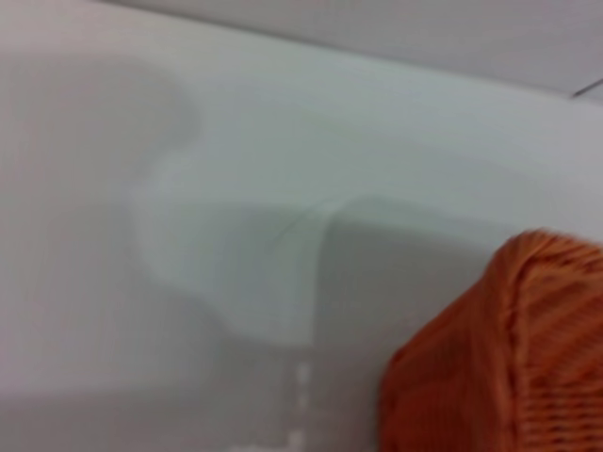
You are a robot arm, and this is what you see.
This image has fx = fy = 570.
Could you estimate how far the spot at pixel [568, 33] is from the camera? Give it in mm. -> 306mm
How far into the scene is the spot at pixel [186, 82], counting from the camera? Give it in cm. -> 27.1cm
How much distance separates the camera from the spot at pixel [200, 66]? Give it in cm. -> 27.5cm
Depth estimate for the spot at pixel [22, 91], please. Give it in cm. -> 23.3cm
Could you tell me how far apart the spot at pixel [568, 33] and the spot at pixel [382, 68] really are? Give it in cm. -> 9.7cm
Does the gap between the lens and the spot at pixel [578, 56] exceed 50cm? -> no
